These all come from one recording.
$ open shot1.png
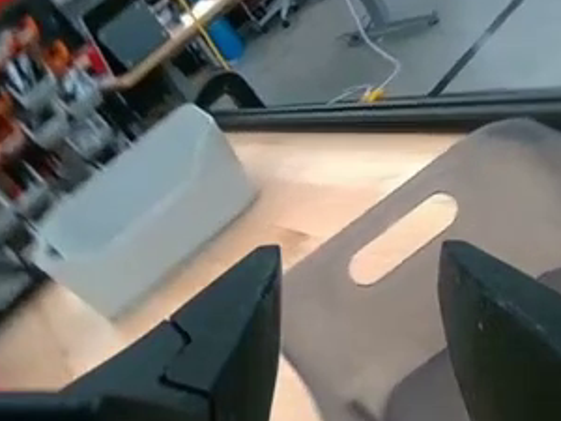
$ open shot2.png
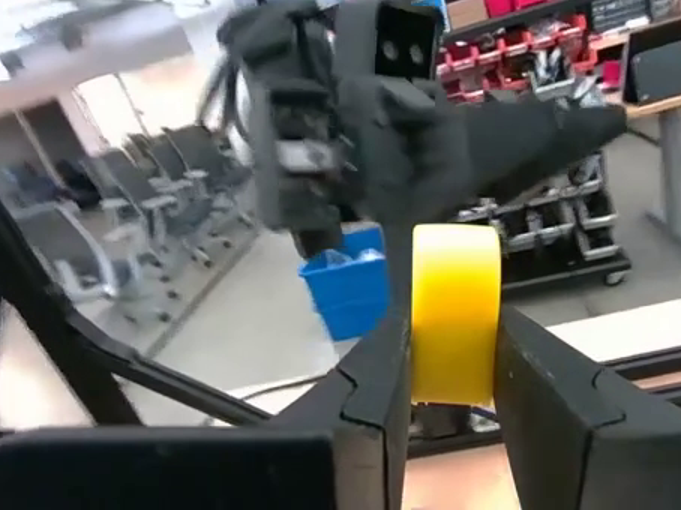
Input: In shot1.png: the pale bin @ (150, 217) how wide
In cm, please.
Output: 18.4 centimeters or so.
